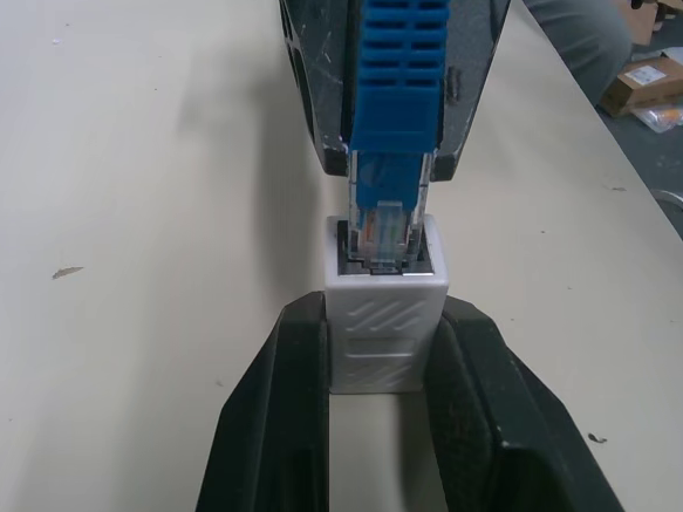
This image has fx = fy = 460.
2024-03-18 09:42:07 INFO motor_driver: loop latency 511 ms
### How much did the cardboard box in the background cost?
Can't tell from the photo.

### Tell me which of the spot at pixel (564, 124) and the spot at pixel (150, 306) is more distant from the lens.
The spot at pixel (564, 124).

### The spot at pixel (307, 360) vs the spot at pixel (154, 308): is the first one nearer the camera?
Yes.

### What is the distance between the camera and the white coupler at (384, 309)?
79 millimetres.

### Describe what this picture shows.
Dark gripper jaws hold a white socket over a pale, marked tabletop while a blue-booted plug is lined up with its opening.

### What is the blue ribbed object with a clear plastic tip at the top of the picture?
It is a network cable plug with a blue boot.

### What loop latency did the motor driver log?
The logged loop latency was 511 ms.

